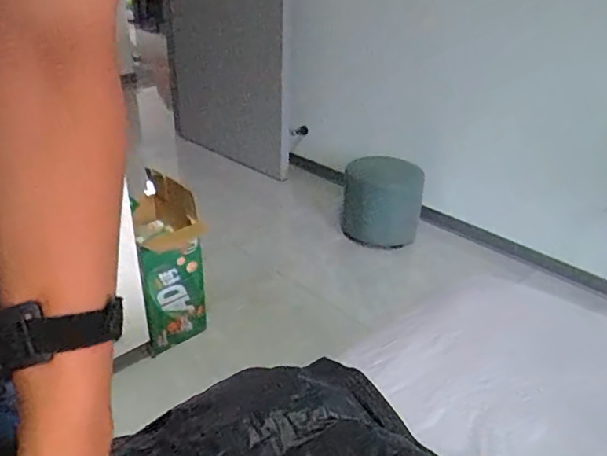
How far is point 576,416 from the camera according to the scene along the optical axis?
1198 mm

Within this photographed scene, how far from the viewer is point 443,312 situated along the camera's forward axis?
5.048 ft

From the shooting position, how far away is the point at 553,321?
4.255ft

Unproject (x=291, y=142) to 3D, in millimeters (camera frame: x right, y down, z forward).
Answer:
(-53, -395, 2358)

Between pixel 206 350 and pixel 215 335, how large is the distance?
0.058m

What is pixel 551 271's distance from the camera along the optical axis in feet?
4.810

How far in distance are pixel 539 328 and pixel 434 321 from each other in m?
0.315

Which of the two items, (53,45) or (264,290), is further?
(264,290)

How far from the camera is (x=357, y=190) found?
1.844 metres

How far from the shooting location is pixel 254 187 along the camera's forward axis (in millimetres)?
2194

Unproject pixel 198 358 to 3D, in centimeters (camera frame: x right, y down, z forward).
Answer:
(-26.3, 32.8, 129.2)

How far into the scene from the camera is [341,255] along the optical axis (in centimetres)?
183.5

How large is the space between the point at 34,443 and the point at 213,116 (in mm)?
2104

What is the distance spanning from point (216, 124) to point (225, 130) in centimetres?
5.3

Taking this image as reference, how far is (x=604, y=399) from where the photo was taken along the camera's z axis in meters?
1.145

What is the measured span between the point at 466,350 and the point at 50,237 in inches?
52.00

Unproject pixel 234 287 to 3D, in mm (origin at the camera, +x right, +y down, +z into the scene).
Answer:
(-210, 181, 1564)

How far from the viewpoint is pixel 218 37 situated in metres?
2.190

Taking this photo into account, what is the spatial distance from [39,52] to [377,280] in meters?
1.485

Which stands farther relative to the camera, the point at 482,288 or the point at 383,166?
the point at 383,166

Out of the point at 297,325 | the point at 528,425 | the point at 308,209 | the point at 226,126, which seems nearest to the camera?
the point at 528,425

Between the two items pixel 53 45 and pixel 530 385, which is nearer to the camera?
pixel 53 45

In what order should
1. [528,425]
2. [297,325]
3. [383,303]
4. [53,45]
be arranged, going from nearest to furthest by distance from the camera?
[53,45] → [528,425] → [297,325] → [383,303]
